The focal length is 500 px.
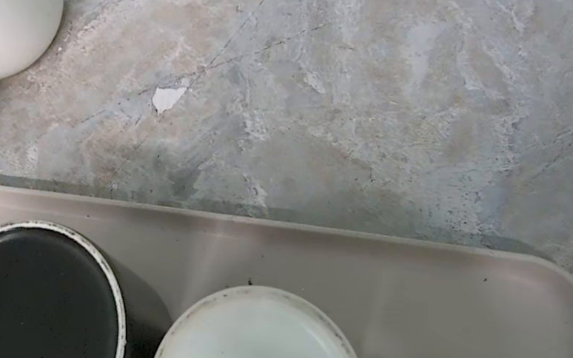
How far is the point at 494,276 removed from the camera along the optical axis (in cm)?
26.9

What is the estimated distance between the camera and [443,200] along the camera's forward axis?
0.28 metres

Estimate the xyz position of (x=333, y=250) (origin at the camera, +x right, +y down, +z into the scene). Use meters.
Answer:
(0.021, 0.036, 0.269)

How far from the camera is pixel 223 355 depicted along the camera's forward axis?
154mm

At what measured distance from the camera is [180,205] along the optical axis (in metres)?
0.28

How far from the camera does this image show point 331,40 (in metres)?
0.31

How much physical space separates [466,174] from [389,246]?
0.183 feet

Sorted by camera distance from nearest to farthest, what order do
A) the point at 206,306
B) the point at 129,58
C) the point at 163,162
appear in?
the point at 206,306, the point at 163,162, the point at 129,58

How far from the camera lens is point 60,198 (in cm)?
25.9

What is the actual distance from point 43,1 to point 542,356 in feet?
1.02

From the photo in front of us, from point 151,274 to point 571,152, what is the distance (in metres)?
0.22

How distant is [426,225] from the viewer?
0.919 feet

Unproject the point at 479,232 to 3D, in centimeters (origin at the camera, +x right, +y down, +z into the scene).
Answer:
(9.1, 2.7, 28.1)

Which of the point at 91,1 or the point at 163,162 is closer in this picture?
the point at 163,162

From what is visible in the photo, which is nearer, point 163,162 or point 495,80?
point 163,162

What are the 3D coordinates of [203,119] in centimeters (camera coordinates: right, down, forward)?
(-4.9, -3.2, 29.3)

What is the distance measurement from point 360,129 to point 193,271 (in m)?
0.12

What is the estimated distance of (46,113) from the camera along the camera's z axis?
11.45 inches

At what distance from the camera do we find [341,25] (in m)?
0.32

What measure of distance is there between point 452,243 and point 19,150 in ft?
0.81

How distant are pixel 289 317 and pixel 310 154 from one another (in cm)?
14.1

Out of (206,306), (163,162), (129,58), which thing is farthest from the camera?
(129,58)
